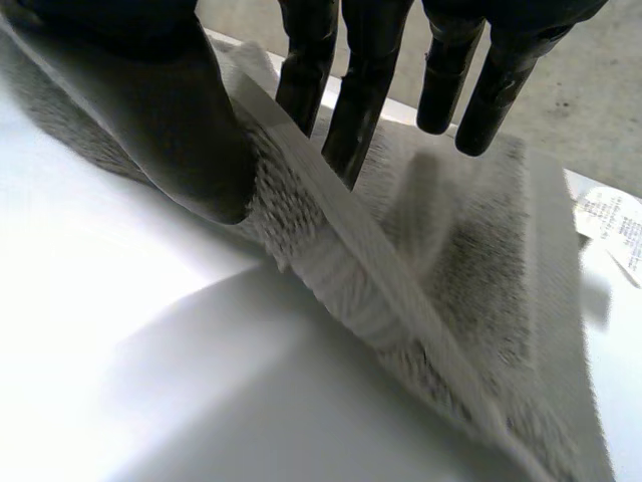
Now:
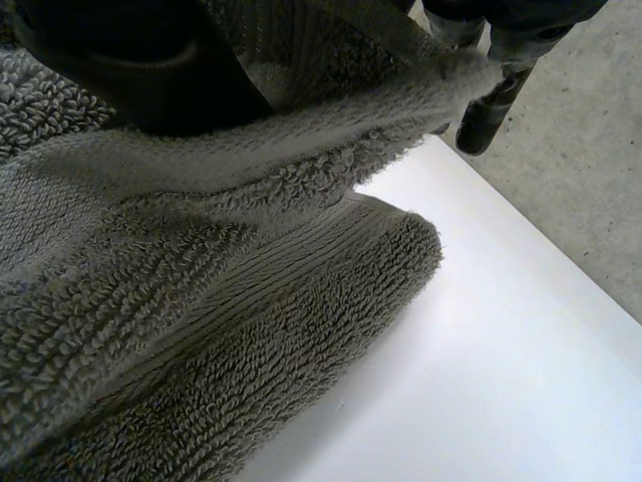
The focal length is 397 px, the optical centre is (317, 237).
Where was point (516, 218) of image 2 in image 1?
[608, 191]
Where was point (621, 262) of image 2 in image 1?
out of view
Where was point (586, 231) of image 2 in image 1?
out of view
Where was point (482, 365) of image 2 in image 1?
out of view
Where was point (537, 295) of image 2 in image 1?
out of view
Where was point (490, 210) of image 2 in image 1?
[583, 192]
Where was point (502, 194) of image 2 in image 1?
[581, 174]
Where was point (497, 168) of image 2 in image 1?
[567, 152]
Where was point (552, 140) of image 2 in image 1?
[616, 110]
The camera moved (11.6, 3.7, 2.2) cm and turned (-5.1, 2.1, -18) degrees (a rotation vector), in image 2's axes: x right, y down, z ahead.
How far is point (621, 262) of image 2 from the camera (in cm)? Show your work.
Same point in image 1: out of view, so can't triangulate
Depth ≈ 46.7 cm
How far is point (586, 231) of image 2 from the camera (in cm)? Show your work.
Same point in image 1: out of view, so can't triangulate
Depth ≈ 48.5 cm
